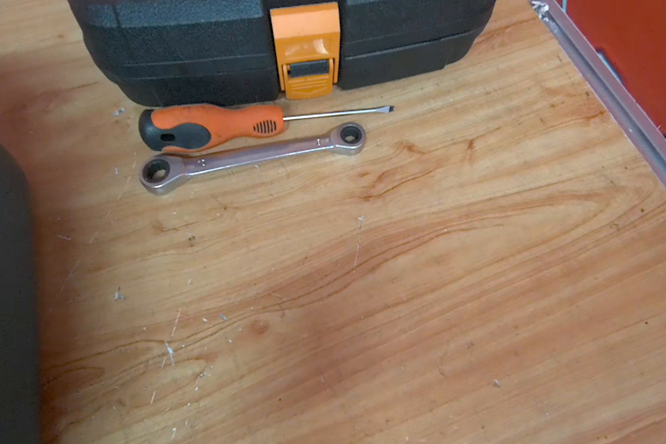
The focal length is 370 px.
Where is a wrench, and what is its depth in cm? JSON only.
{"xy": [168, 172], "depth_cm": 22.2}
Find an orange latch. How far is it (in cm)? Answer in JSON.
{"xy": [306, 26], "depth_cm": 19.7}
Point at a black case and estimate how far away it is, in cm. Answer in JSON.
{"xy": [168, 8], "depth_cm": 18.5}
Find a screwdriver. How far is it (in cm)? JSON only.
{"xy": [186, 129], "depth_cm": 21.4}
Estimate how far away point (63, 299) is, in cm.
20.1
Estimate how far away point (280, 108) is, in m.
0.229
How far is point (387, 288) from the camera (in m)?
0.206
